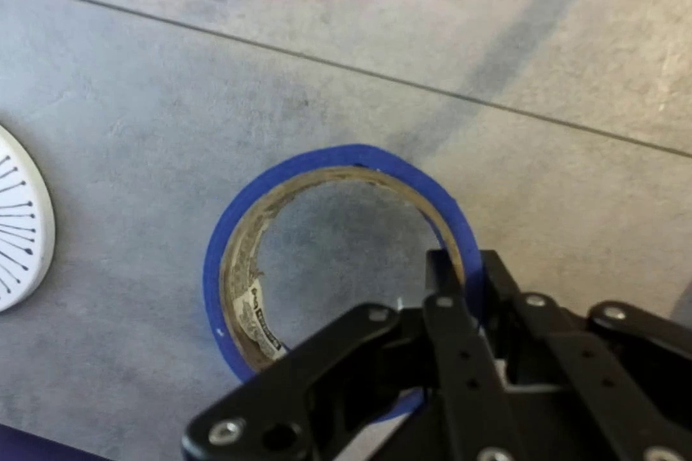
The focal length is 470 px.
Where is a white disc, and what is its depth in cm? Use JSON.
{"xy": [1, 243], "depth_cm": 22.6}
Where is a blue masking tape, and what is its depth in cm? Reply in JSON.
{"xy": [342, 156], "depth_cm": 15.2}
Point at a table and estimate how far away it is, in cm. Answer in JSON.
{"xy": [143, 140], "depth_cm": 21.2}
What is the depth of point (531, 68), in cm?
18.2
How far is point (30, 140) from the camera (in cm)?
21.9
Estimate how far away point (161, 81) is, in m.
0.20
